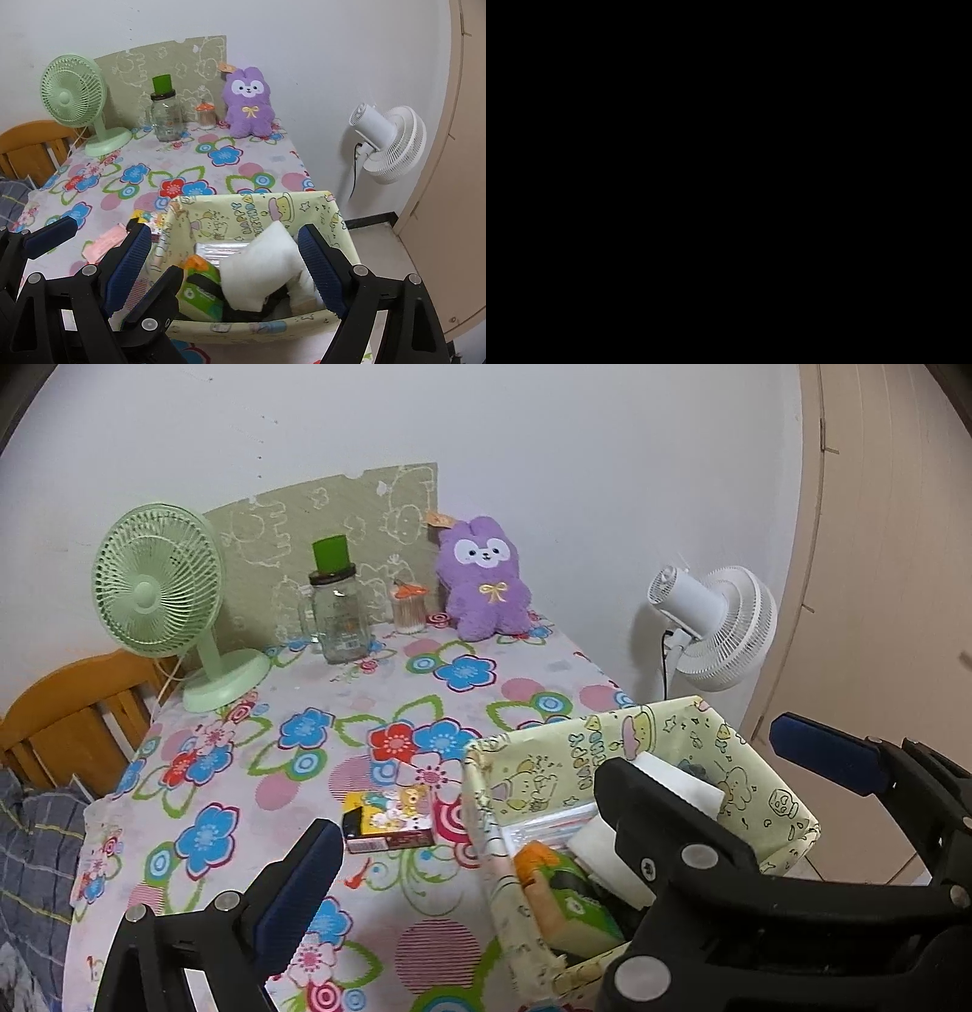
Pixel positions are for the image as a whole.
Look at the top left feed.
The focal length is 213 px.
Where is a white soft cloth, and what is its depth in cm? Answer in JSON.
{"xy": [264, 268], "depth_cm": 19.0}
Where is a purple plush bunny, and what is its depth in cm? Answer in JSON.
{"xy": [251, 103], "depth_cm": 55.0}
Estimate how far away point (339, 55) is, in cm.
56.6
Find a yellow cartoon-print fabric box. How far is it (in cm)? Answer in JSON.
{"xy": [295, 205], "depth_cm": 24.6}
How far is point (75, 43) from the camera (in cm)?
51.1
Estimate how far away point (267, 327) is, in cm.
12.3
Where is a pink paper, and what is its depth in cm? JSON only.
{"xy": [105, 243], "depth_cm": 29.6}
